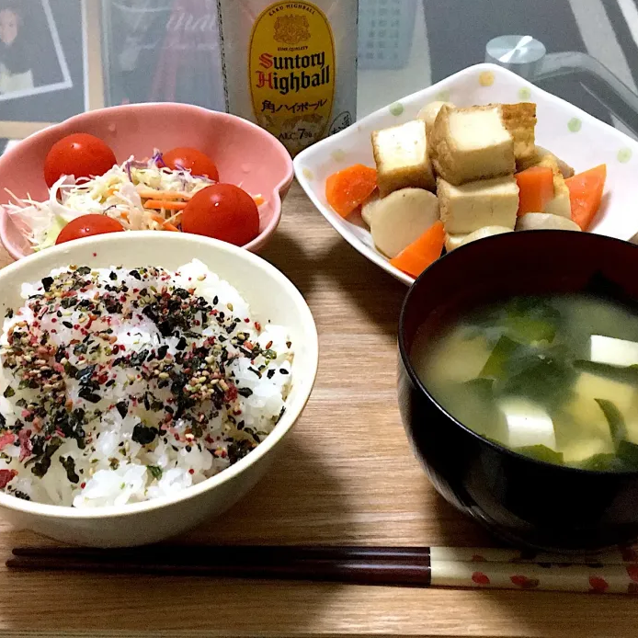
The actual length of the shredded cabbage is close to 8.3 centimetres.
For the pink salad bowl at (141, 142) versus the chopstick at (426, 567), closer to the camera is the chopstick.
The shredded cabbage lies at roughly 46.9 centimetres from the camera.
